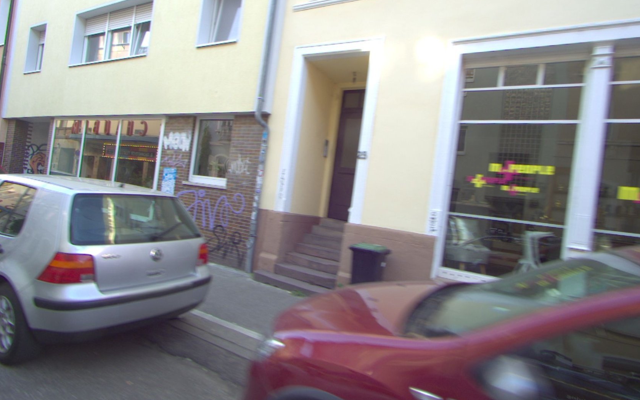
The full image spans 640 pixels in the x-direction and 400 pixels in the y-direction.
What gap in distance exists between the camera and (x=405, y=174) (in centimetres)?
551

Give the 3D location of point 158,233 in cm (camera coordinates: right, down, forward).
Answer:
(-151, 30, 350)

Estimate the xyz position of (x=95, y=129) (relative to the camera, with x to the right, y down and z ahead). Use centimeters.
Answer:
(-717, -217, 1196)

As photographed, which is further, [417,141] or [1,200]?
[417,141]

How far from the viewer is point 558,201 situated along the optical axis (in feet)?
28.3

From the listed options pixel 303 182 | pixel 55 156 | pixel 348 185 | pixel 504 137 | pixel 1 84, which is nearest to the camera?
pixel 303 182

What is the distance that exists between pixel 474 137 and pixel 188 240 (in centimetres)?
817

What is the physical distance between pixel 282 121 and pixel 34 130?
428 inches

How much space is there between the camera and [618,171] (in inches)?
320

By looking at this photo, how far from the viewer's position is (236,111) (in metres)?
7.05

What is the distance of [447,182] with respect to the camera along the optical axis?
5.24 metres

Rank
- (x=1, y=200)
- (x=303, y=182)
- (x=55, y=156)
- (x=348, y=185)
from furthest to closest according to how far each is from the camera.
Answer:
1. (x=55, y=156)
2. (x=348, y=185)
3. (x=303, y=182)
4. (x=1, y=200)

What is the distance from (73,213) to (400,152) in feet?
13.7

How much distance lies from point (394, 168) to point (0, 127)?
13677 millimetres

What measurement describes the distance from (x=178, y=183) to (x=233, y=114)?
1968 mm

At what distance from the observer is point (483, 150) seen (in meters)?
9.52

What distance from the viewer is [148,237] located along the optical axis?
328cm

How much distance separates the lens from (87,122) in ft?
33.1

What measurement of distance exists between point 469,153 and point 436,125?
15.9 ft

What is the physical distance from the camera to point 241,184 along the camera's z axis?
23.1 feet

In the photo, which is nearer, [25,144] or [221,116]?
[221,116]

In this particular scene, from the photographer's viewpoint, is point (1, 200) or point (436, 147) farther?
point (436, 147)

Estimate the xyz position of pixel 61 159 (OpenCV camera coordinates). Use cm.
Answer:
(-765, -116, 1107)
